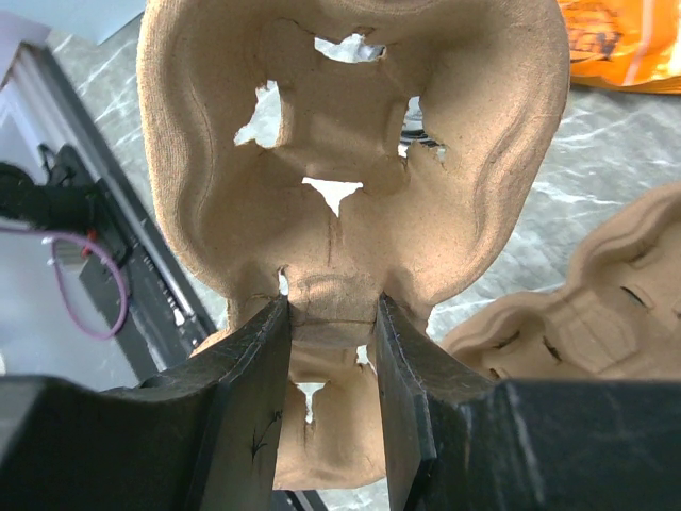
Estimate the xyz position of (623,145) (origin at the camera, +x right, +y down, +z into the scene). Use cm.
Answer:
(19.4, -7.6, 29.2)

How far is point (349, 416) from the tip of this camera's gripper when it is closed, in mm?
55

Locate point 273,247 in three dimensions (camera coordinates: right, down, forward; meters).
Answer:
(-0.024, -0.002, 0.136)

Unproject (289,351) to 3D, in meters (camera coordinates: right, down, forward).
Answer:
(-0.020, 0.033, 0.141)

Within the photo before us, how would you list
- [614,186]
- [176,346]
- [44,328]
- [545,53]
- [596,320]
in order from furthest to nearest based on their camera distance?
[44,328]
[176,346]
[614,186]
[596,320]
[545,53]

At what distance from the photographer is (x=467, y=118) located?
0.381 feet

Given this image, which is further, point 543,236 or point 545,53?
point 543,236

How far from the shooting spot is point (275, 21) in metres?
0.107

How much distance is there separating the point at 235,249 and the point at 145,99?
50 millimetres

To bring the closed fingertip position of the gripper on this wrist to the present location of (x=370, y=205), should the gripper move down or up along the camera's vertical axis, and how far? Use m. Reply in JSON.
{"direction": "up", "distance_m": 0.035}

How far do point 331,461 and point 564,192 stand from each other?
25.5 centimetres

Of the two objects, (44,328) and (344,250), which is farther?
(44,328)

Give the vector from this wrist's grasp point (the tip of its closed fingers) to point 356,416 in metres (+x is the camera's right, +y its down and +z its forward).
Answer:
(0.009, 0.050, 0.024)

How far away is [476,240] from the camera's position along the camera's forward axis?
128 millimetres

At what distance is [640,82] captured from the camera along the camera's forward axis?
0.893 ft

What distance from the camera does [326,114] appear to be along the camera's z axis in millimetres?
125

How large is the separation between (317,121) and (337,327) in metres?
0.066

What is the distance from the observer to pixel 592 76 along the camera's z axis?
0.929 feet

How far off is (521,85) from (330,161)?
5.9 centimetres

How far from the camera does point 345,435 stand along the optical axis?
17.3 cm

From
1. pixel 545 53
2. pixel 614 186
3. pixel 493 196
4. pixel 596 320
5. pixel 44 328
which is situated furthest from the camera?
pixel 44 328

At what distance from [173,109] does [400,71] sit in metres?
0.062

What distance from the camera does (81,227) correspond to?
552mm

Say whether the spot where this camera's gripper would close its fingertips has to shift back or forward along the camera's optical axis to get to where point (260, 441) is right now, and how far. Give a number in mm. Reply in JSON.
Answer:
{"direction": "back", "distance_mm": 52}

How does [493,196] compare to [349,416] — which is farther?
[349,416]

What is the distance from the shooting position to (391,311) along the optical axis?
124 mm

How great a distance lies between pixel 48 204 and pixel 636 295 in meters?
0.603
